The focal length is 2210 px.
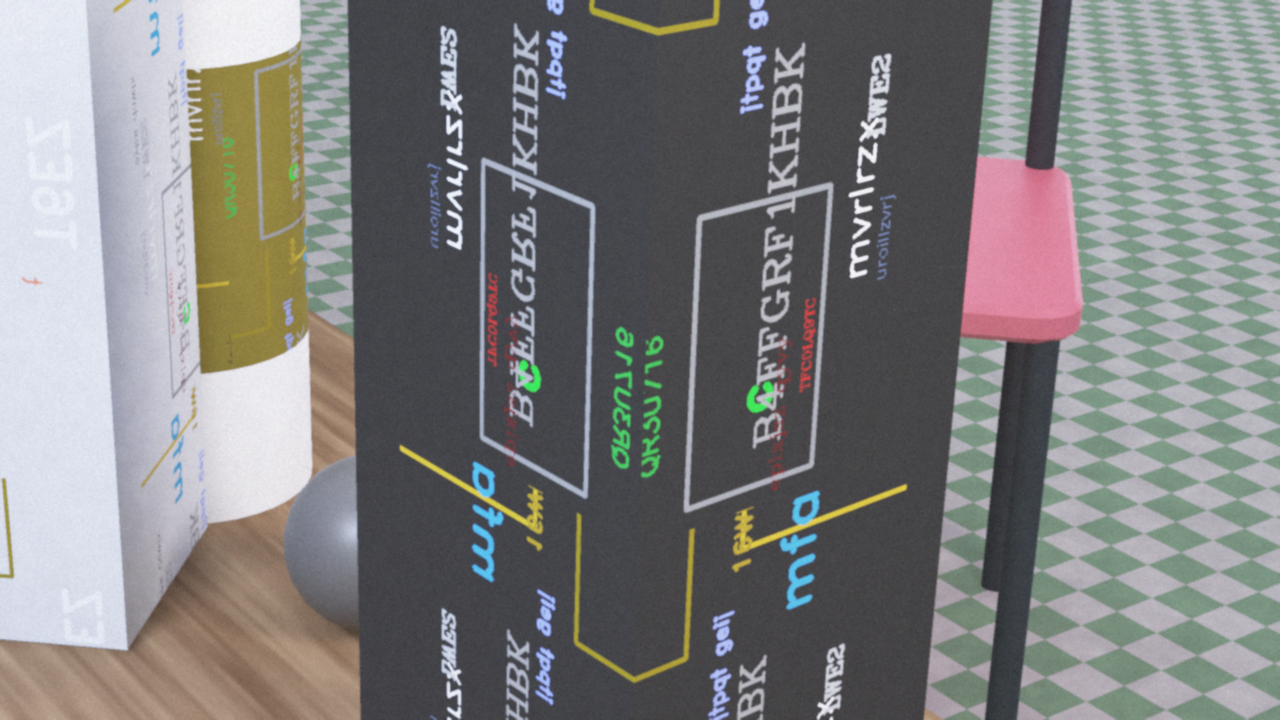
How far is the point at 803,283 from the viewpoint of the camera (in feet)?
1.047

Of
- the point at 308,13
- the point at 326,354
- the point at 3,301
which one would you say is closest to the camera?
the point at 3,301

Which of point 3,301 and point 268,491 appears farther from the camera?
point 268,491

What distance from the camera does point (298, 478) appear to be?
56.0 cm

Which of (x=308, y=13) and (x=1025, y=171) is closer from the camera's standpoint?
(x=1025, y=171)

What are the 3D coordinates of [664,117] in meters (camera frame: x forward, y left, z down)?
(0.291, -0.003, -0.032)

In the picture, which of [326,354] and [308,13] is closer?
[326,354]

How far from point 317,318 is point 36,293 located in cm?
21.9

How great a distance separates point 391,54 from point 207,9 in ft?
0.580

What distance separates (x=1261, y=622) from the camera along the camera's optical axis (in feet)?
7.410

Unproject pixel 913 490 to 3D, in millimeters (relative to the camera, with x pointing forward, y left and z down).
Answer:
(352, -44, 21)

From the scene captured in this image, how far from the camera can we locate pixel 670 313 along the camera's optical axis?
30.3cm

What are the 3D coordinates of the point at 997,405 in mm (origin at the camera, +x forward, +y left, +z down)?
(2751, -446, 57)

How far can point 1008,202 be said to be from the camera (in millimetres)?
2028

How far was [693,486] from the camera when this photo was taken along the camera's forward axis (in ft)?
1.041

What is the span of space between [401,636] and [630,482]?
0.252 feet

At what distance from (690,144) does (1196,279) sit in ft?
9.885

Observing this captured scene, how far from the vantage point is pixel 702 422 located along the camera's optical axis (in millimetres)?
314

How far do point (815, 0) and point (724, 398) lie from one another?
5.8 cm

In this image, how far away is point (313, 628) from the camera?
498mm

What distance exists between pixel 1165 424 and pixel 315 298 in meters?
1.141

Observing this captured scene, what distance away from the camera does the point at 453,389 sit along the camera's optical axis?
34.2 cm

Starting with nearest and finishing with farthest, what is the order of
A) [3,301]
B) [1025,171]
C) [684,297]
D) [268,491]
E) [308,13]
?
[684,297]
[3,301]
[268,491]
[1025,171]
[308,13]
